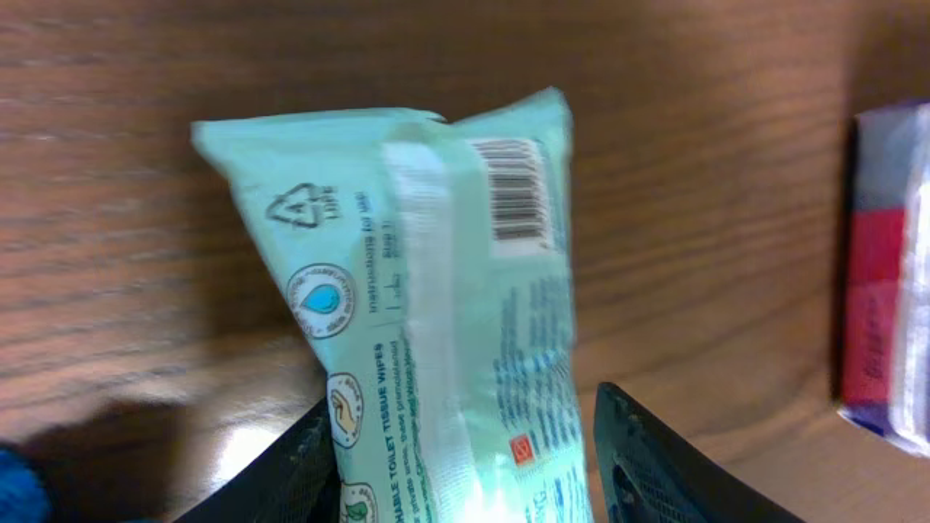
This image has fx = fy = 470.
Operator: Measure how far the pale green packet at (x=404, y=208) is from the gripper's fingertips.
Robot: About 0.046 m.
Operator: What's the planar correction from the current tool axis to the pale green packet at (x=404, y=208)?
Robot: Left by 0.010 m, up by 0.044 m.
